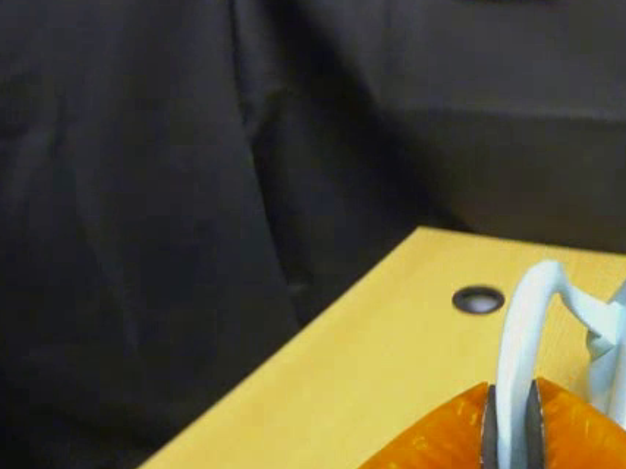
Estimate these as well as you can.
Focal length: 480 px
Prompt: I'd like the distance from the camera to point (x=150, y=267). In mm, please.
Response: 588 millimeters

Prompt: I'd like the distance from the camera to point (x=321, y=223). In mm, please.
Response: 677 millimeters

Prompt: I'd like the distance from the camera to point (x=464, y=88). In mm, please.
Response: 478 millimeters

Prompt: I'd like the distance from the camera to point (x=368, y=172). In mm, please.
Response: 615 millimeters

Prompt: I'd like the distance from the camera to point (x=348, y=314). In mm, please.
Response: 420 millimeters

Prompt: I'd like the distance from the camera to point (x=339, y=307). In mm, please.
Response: 431 millimeters

